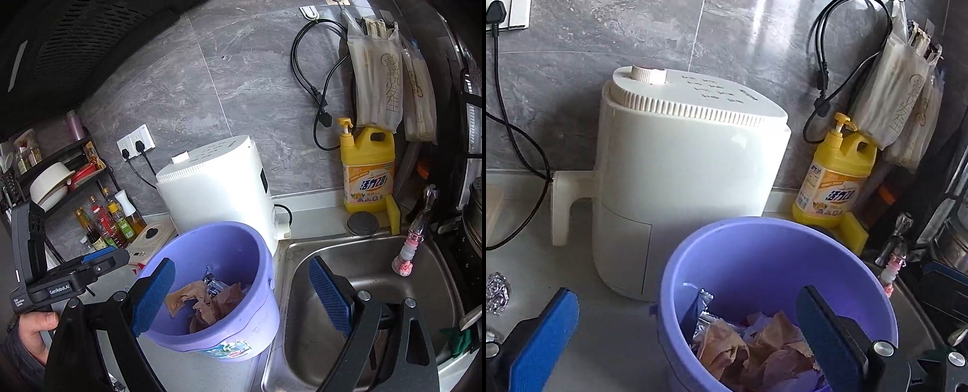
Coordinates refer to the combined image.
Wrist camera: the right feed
[request] From this vantage point, how far off is the foil wrapper at (703, 310)?
[reply] 27.4 centimetres
[request] For the point at (855, 28) and the point at (599, 60), which is farther from the camera?
[reply] the point at (855, 28)
[request] From where the camera stands, is the point at (879, 269) or the point at (689, 238) closer?
[reply] the point at (689, 238)
[request] What depth does the camera see the point at (493, 166) at?
[reply] 39.3 centimetres
[request] Is the point at (835, 84) less than 100 centimetres away from where the picture was taken?
[reply] yes
